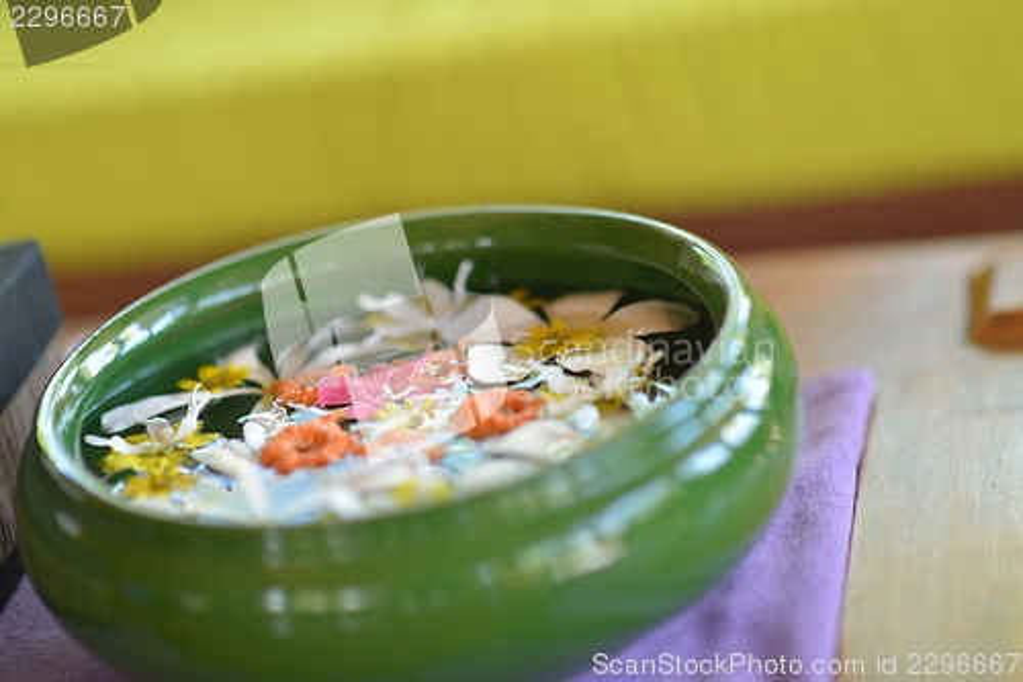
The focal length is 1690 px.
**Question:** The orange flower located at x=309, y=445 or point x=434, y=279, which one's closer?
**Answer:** The orange flower located at x=309, y=445.

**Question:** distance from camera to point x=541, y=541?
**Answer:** 58.0cm.

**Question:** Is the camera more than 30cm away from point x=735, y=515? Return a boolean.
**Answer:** True

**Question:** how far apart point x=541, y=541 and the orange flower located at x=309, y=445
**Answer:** 14.7cm.

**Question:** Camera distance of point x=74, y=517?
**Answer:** 61.8cm.

